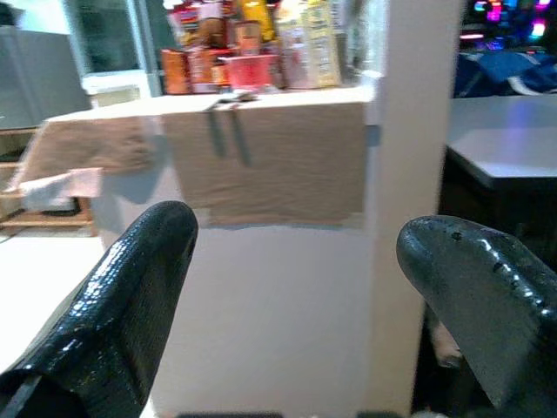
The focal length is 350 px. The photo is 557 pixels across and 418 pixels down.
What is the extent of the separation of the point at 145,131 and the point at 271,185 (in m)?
0.235

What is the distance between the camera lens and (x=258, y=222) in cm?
65.9

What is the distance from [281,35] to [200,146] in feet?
1.535

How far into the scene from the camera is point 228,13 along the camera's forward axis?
36.23 inches

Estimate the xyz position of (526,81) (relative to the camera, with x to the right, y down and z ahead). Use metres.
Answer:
(0.777, -0.392, 1.117)

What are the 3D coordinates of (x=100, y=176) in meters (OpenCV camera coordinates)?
(-0.330, -0.054, 0.649)

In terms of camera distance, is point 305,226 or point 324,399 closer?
point 305,226

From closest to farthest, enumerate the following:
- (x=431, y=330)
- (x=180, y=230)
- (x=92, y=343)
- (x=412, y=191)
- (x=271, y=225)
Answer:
(x=92, y=343) < (x=180, y=230) < (x=412, y=191) < (x=271, y=225) < (x=431, y=330)

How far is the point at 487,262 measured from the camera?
0.232 feet

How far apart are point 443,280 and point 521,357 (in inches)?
0.98

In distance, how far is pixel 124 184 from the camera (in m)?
0.677

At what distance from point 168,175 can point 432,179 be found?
0.457m

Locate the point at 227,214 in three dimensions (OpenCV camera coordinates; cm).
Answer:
(-9.8, 1.7, 66.1)

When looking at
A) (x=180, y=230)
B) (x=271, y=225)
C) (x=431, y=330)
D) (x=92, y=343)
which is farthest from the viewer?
(x=431, y=330)

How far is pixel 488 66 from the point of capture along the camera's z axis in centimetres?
111.3

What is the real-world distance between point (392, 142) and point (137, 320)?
0.534 meters

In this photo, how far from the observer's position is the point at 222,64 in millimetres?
923

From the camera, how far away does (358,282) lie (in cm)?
67.3

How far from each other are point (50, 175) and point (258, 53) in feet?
1.742

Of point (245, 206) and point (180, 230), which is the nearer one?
point (180, 230)

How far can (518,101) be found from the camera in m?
0.887

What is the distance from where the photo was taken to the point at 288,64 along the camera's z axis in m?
0.924

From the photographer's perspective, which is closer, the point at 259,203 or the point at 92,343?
the point at 92,343
